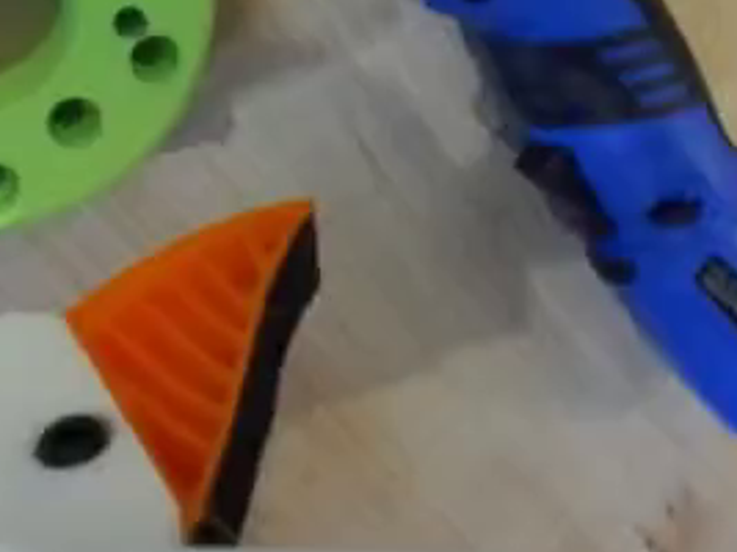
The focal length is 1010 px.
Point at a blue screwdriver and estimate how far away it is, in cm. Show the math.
Position in the image: (633, 178)
Edges: (558, 210), (715, 119)
Span in the image = sqrt((715 - 558)^2 + (210 - 119)^2) = 181 px
Physical span ≈ 4.6 cm
Distance from the camera = focal length * physical span / span in the image = 1010 * 4.6 / 181 = 25.7 cm
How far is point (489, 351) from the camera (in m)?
0.297
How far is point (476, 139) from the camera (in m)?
0.267
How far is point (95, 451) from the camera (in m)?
0.121
